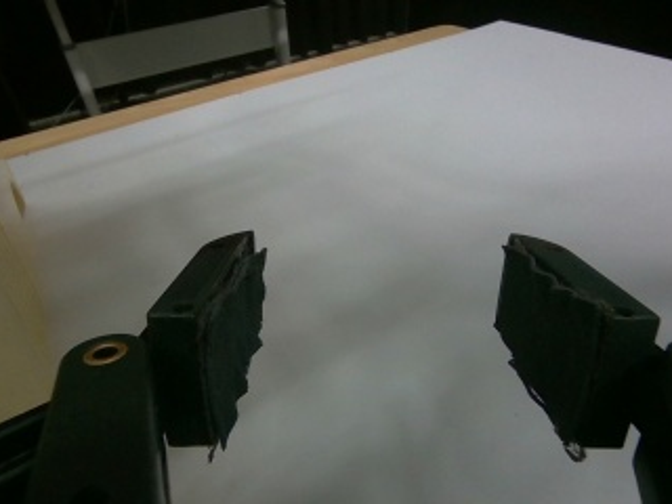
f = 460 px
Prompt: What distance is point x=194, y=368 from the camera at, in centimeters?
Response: Roughly 7.2cm

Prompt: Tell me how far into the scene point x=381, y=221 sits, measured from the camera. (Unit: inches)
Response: Roughly 11.8in

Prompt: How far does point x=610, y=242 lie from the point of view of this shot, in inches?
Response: Roughly 10.7in

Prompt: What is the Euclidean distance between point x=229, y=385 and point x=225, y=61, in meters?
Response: Roughly 1.243m

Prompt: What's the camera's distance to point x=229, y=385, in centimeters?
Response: Roughly 8.3cm

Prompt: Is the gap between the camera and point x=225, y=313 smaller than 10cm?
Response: Yep

